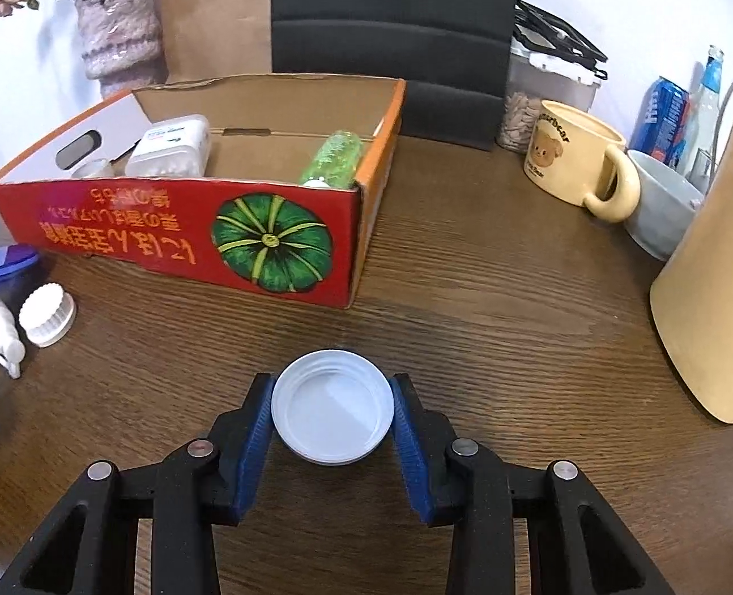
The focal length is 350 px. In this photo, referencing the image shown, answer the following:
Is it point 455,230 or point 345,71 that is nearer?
point 455,230

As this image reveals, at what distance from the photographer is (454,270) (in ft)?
0.66

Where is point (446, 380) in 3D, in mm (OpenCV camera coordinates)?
(36, 37, 152)

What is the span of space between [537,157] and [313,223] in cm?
25.8

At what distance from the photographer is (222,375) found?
0.471ft

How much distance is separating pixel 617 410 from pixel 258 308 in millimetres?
198

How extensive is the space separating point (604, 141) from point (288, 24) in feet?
1.07

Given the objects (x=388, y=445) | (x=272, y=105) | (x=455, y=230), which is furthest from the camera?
(x=272, y=105)

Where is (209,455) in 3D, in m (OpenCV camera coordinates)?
(-0.035, 0.037, 0.068)

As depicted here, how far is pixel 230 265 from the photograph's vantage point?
6.40 inches

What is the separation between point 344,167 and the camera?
225mm

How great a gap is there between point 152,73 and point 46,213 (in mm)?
365

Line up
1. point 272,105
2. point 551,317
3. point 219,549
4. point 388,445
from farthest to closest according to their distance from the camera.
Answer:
1. point 272,105
2. point 551,317
3. point 388,445
4. point 219,549

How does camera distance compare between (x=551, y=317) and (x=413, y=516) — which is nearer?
(x=413, y=516)

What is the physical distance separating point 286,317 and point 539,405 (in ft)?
0.43

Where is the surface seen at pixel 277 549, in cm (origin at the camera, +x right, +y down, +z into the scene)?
(-2.9, 9.0, 9.7)

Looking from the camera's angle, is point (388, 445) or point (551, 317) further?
point (551, 317)

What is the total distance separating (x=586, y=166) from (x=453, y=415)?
0.830 feet

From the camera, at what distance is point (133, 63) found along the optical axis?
32.1 cm

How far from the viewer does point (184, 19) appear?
30.6 centimetres

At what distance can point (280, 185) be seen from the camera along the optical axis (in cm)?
12.3

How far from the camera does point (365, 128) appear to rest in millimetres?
311

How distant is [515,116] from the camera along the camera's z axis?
31.7 cm
